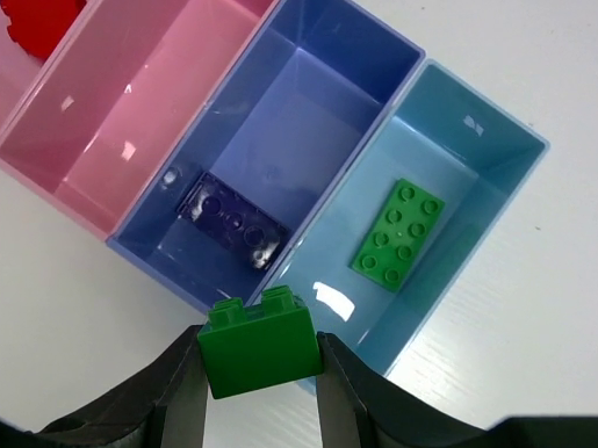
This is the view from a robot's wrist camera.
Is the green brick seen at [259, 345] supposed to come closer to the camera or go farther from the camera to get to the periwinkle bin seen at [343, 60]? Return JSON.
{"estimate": "farther"}

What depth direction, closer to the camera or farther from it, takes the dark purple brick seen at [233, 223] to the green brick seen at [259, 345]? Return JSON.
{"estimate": "closer"}

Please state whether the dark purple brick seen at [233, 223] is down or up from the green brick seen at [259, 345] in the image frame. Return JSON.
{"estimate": "up"}

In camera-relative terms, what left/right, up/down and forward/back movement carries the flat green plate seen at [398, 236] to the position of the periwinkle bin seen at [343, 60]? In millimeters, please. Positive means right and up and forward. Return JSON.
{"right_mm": -34, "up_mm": 104, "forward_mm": -3}

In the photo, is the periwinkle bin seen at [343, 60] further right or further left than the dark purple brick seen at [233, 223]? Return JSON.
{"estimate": "right"}

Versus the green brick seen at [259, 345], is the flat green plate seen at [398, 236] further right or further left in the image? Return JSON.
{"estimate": "right"}

